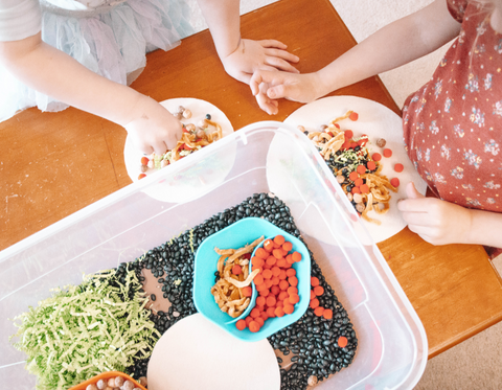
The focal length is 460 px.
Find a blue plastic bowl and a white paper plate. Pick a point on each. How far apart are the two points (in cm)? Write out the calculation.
Blue plastic bowl: at (237, 242), depth ≈ 54.1 cm
White paper plate: at (374, 130), depth ≈ 54.4 cm
Difference in the image plane ≈ 20.9 cm
Depth difference = 54.4 - 54.1 = 0.3 cm
Total distance = √(difference in the image plane² + depth difference²) = √(20.9² + 0.3²) = 20.9 cm
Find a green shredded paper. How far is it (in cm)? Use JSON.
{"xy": [86, 330], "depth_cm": 49.8}
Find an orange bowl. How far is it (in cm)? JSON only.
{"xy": [106, 377], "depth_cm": 46.2}
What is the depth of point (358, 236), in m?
0.466
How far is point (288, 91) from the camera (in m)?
0.526
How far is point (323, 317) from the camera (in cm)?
51.1
